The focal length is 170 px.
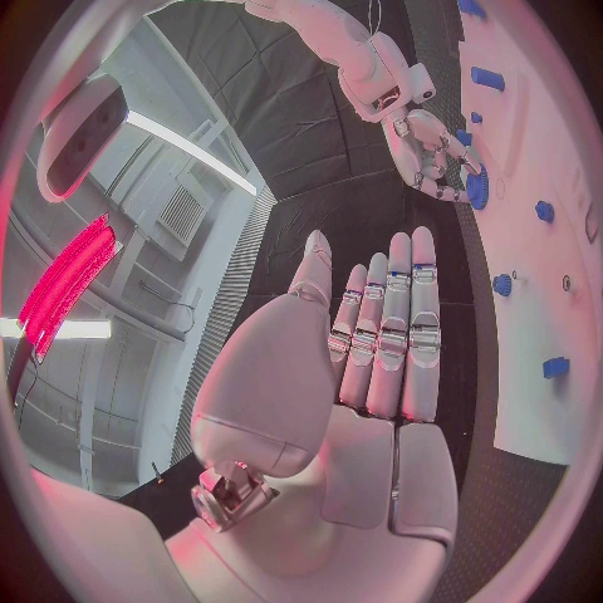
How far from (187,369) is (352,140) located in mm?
2103

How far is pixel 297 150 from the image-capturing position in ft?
3.485

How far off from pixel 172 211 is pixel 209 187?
64.5 cm

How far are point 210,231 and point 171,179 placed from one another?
0.786 m

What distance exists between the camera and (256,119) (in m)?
0.929

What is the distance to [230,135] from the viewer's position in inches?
76.02

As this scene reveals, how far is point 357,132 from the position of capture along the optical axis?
0.864 metres

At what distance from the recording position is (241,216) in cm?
178.0

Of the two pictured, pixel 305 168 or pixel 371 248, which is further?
pixel 305 168

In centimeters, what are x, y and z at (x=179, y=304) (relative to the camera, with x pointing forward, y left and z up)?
(187.2, 162.5, -0.7)

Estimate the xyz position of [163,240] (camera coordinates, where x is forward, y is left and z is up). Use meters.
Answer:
(1.591, 1.687, 0.615)

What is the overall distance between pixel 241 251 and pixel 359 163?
46.98 inches

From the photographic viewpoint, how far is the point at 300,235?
1.135 meters

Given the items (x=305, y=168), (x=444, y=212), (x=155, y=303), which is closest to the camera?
(x=444, y=212)

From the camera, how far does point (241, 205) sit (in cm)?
188.7

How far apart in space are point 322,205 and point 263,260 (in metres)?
0.552

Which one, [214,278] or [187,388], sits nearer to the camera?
[187,388]

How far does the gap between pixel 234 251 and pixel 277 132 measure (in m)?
0.993

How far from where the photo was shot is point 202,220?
6.513 ft

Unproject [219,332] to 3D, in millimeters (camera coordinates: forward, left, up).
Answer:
(1336, 717, -194)

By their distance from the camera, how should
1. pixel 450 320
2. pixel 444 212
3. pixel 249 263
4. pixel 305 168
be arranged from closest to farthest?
1. pixel 450 320
2. pixel 444 212
3. pixel 305 168
4. pixel 249 263

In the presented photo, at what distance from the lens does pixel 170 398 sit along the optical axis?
55.58 inches

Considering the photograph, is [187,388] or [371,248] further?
[187,388]
